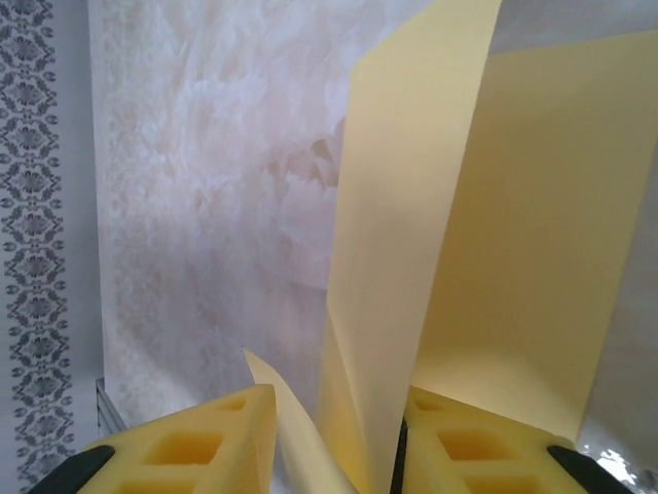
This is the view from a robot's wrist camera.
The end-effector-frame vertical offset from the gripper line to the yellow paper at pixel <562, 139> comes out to 0.05 m up.
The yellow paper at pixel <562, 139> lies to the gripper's right.
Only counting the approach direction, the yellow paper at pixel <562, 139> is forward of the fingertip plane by 0.03 m.
